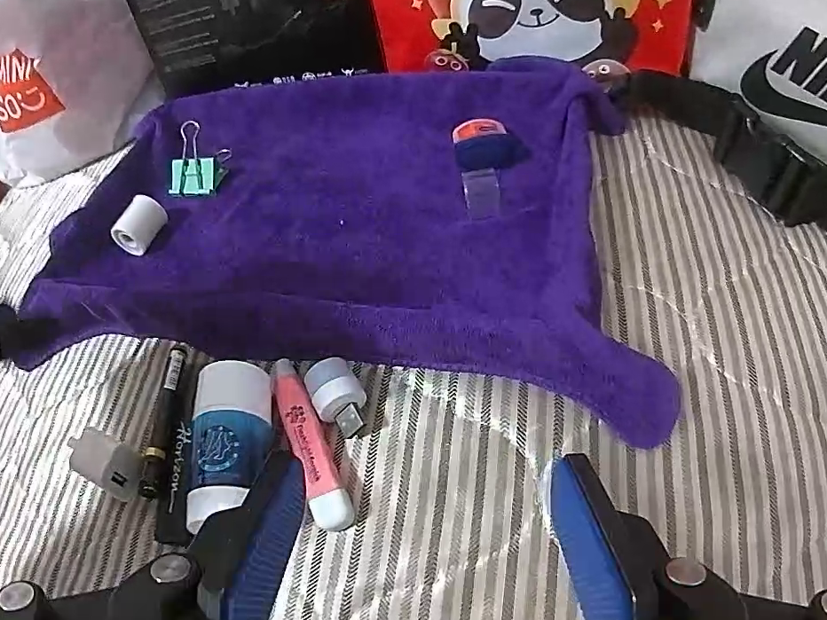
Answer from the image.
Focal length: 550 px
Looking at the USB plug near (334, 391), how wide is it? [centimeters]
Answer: 2.4 centimeters
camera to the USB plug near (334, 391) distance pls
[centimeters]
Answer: 23.1 centimeters
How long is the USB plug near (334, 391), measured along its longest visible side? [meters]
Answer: 0.036 meters
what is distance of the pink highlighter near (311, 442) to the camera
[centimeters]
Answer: 22.9 centimeters
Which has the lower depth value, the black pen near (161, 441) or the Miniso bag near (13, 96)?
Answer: The black pen
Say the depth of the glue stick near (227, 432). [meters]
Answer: 0.213 meters
